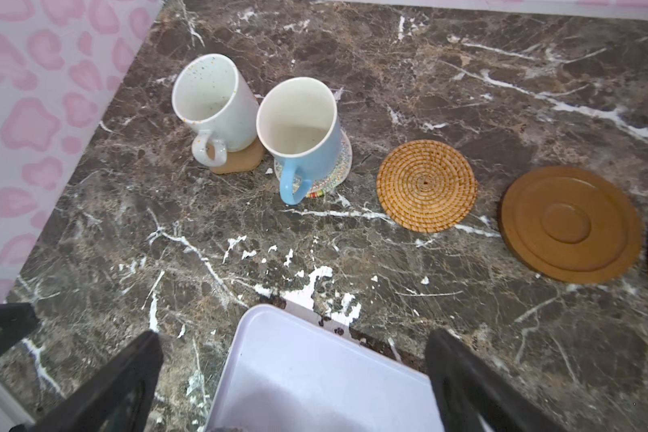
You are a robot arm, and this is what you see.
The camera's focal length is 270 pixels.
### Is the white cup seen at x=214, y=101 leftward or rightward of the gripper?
left

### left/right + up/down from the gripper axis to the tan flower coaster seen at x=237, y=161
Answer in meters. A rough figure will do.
0.07 m left; 0.06 m down

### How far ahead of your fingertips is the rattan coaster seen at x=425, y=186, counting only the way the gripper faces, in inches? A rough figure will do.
9 in

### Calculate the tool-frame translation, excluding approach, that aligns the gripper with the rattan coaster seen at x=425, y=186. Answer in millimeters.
161 mm right; 54 mm down

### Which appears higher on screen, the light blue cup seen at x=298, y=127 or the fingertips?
the light blue cup seen at x=298, y=127

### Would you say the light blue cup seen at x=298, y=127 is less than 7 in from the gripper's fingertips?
no

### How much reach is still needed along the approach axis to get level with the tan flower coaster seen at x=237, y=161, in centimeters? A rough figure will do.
31 cm

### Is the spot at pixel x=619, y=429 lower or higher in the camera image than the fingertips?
lower

